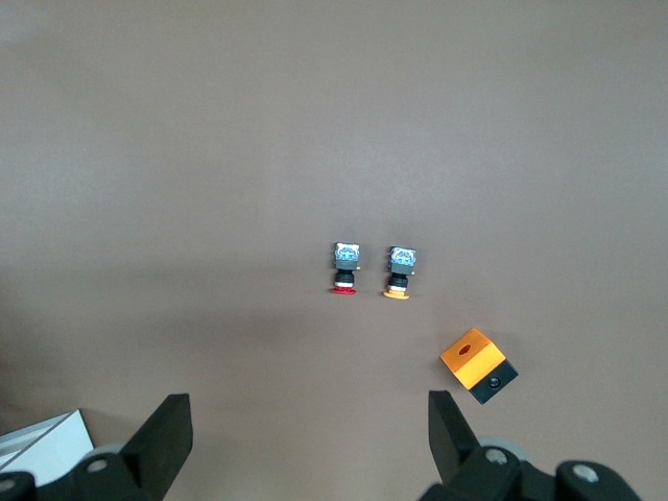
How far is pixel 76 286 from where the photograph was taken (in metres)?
0.626

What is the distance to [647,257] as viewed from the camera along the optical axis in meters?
0.635

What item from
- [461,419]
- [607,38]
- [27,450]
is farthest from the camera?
[607,38]

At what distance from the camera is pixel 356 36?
59.1 centimetres

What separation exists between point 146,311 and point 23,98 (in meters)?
0.364

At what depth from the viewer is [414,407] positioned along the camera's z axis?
0.658 meters

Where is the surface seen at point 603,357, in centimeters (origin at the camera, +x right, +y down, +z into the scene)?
(43.6, 17.2, 65.2)

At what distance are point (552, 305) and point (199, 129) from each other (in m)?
0.613

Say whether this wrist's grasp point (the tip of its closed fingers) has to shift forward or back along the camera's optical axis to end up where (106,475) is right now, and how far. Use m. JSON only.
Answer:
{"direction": "back", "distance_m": 0.064}

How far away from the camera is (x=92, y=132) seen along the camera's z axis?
0.601 m

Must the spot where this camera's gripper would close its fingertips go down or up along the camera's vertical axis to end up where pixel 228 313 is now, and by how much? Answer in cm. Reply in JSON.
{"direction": "down", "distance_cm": 3.7}

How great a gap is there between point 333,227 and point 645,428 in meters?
0.618

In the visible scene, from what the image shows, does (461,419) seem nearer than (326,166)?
Yes

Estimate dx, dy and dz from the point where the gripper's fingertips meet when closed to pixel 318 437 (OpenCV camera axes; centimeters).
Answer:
(-1.8, 24.6, 49.8)

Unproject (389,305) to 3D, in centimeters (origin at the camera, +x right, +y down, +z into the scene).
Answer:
(8.4, 8.4, 63.8)

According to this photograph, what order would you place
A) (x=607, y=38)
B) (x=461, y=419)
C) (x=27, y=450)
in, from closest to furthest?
(x=461, y=419) → (x=27, y=450) → (x=607, y=38)

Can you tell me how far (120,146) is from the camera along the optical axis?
0.605 metres

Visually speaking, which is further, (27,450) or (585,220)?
(585,220)

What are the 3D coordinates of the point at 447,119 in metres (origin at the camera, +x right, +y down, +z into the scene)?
(0.167, -0.200, 0.608)

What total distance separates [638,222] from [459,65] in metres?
0.373

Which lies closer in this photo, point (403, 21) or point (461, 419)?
point (461, 419)

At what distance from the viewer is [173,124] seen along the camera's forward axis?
23.70 inches

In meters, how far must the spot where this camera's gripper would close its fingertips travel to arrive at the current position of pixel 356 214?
0.474

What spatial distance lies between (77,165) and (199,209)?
0.639 feet

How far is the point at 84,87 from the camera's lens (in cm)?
59.4

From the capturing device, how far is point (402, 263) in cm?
60.1

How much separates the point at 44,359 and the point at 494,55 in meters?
0.841
